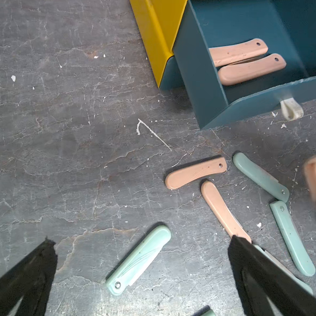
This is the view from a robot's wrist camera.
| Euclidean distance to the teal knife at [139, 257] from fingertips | 15.2 centimeters. |
